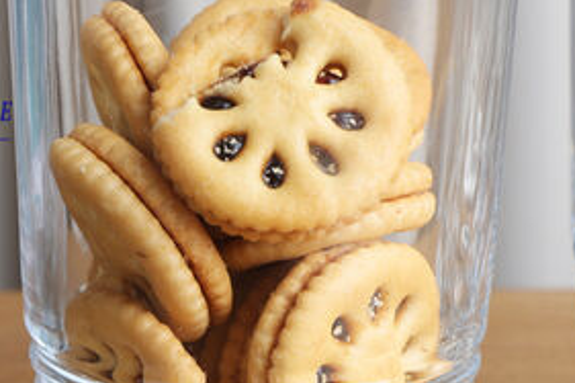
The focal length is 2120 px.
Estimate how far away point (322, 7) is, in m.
0.33
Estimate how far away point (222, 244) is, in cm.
32.8
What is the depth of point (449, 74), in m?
0.34
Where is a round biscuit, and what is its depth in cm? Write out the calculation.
Position in the image: (285, 119)
Endpoints: (156, 152), (406, 89)
Size in the image = sqrt((406 - 156)**2 + (152 - 89)**2) = 258 px
True size ~ 3.9 cm
Depth = focal length * true size / size in the image = 2120 * 3.9 / 258 = 32.0 cm
